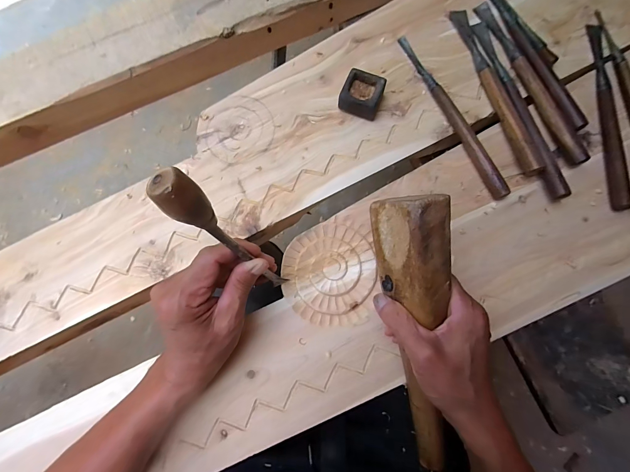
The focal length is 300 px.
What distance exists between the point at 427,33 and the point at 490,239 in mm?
294

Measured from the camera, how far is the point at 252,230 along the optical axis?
0.363 m

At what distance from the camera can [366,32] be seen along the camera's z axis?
42.3cm

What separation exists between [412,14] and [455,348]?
1.448 ft

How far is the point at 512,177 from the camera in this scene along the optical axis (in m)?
0.370

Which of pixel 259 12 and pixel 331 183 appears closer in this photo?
pixel 331 183

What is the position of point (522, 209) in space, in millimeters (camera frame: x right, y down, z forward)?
(243, -30, 358)

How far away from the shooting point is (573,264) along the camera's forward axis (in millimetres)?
347

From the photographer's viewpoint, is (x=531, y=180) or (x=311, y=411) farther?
(x=531, y=180)

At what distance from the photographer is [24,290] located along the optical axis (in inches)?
14.21

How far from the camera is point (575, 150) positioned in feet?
1.152

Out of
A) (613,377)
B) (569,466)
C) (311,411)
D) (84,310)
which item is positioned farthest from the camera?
(569,466)

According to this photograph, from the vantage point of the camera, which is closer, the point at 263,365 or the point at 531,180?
the point at 263,365

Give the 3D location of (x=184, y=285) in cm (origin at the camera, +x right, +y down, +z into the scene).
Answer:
(-10.6, 4.1, 24.8)

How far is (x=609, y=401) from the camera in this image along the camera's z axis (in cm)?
38.9

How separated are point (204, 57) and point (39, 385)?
1.108 meters

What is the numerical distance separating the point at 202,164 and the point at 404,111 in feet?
0.878

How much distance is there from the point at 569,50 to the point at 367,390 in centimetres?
50.3

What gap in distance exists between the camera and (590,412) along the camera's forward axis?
1.254 feet

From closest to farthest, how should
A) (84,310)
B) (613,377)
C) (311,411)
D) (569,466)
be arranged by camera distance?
(311,411), (84,310), (613,377), (569,466)

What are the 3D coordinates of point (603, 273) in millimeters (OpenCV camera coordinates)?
(325, 43, 344)

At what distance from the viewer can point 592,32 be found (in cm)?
40.8

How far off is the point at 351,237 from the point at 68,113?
416 mm
